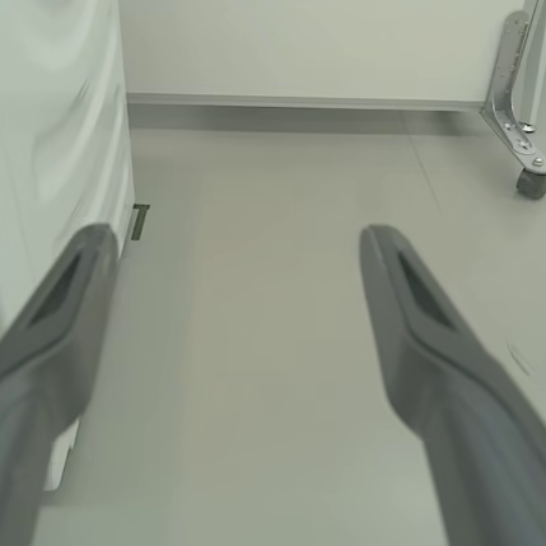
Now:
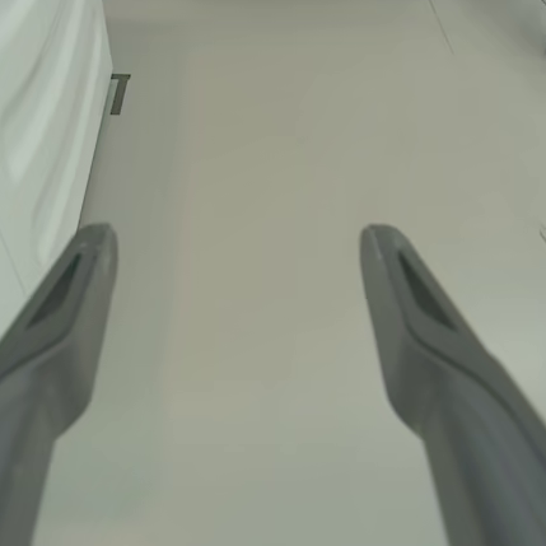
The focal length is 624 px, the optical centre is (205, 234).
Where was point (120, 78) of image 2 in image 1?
[140, 208]
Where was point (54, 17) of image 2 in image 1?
[95, 160]
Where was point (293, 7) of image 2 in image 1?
[294, 149]
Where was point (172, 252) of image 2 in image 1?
[184, 362]
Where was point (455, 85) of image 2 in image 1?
[436, 221]
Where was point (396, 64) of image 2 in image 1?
[385, 201]
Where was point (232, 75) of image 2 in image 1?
[240, 207]
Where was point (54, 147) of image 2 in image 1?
hidden
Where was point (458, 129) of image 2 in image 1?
[440, 259]
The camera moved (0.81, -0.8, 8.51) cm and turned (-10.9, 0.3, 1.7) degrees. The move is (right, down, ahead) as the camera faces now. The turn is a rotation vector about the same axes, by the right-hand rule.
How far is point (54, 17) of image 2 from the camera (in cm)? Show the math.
In image 1: (95, 160)
Lens distortion: small
Corrected for the turn = (95, 160) rotated by (10.9, -0.3, -1.7) degrees = (83, 39)
Shift in x = 83 - 54 = 29 px
Pixels from centre = 83 - 205 = -122 px
Depth = (focal length × move right - pixels from centre × move ahead) / shift = (624 × 0.81 - (-122) × 8.51) / 29 = (505.44 - (-1038.22)) / 29 = 1543.66 / 29 = 53.2 cm
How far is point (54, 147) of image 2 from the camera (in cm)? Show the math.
In image 1: hidden, so can't triangulate
Depth ≈ 51.5 cm
